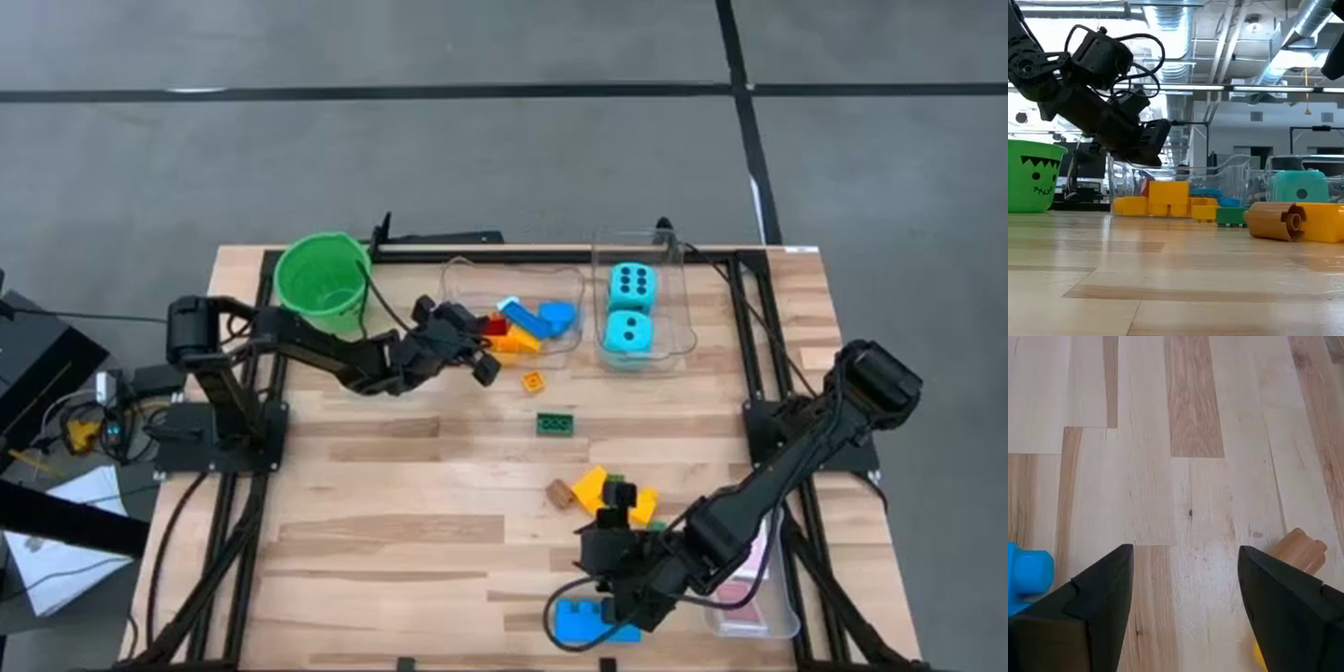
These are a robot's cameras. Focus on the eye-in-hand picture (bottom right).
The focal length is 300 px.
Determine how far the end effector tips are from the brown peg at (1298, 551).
128 mm.
